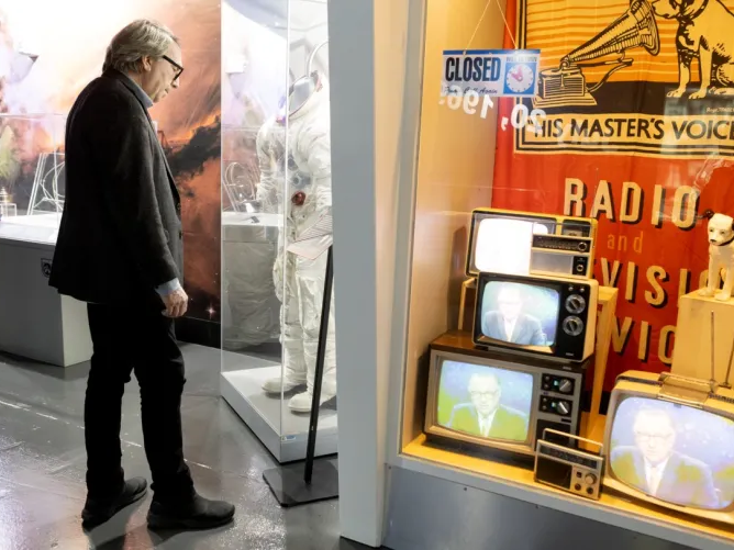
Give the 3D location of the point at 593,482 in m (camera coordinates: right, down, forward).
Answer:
(0.72, 0.66, 2.18)

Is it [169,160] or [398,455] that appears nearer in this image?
[398,455]

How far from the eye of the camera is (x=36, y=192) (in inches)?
206

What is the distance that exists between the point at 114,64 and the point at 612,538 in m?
2.28

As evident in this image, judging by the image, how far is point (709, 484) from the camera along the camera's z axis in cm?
206

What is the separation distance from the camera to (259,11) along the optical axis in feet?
11.5

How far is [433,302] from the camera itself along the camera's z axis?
102 inches

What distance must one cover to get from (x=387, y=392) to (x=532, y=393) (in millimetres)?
504

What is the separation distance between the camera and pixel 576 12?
2436 millimetres

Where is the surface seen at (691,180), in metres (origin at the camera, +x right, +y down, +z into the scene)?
(1.12, -0.33, 2.36)

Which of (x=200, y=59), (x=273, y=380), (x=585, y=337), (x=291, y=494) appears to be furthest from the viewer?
(x=200, y=59)

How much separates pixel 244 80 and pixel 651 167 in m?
2.17

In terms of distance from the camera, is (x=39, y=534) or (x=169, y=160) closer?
(x=39, y=534)

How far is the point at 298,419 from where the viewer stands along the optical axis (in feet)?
10.6

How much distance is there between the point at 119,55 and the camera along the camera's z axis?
7.87 ft

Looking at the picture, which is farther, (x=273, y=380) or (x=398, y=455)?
(x=273, y=380)

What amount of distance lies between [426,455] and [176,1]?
3.68 m

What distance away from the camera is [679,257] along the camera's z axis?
2.45 meters

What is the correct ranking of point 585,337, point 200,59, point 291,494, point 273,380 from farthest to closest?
1. point 200,59
2. point 273,380
3. point 291,494
4. point 585,337

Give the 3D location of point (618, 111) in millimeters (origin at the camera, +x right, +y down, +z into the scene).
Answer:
(904, -589, 2473)

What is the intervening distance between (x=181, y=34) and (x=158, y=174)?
2714 mm

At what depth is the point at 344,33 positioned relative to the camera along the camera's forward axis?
6.91 feet

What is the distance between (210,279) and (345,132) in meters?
2.94
